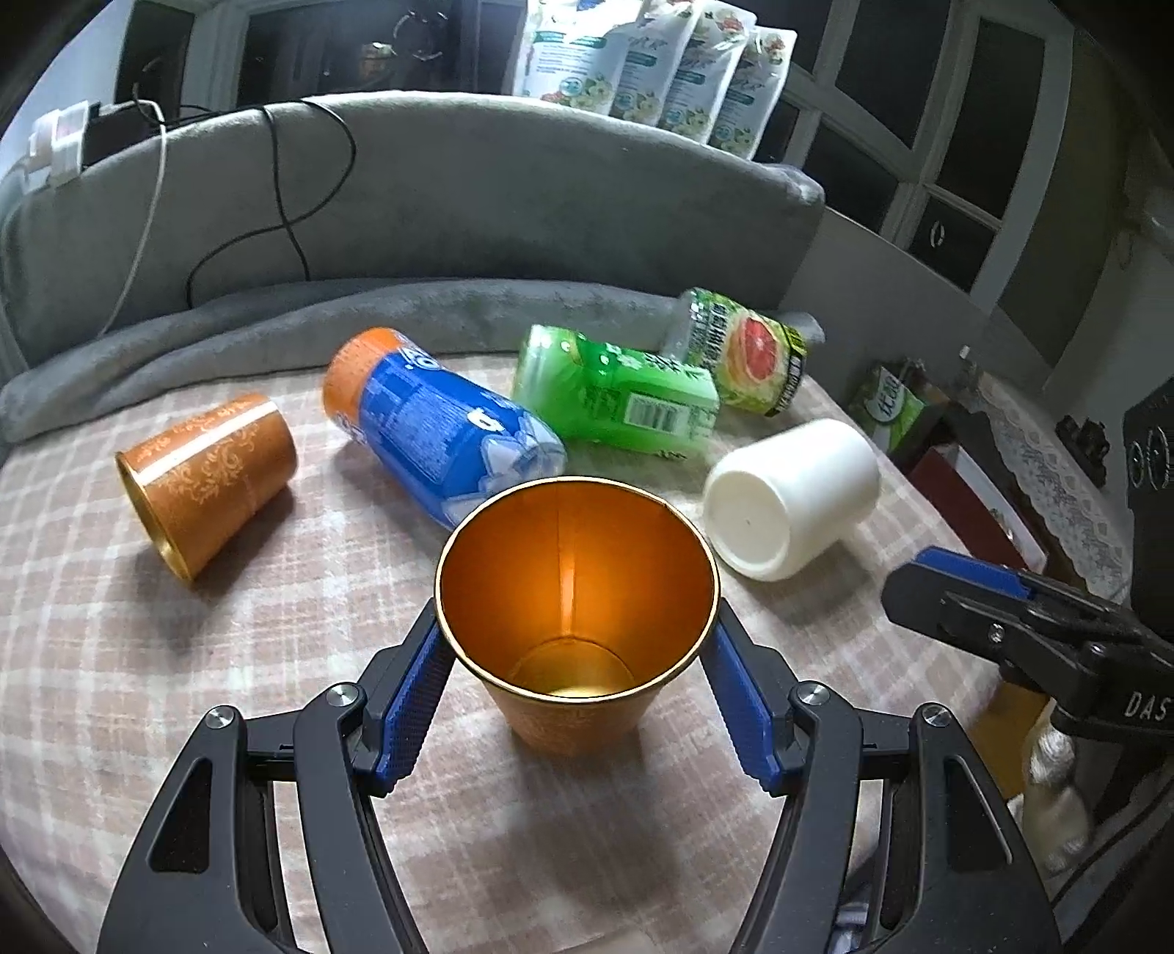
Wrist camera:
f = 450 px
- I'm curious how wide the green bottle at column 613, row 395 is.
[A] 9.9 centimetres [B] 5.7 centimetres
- B
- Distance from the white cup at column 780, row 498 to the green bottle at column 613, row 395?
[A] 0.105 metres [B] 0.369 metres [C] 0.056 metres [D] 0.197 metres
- A
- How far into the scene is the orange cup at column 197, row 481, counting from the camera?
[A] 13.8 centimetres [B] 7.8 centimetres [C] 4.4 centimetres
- A
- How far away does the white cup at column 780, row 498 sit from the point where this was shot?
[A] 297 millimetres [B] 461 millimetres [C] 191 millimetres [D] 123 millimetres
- C
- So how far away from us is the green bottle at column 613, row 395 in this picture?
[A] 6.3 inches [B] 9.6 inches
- B
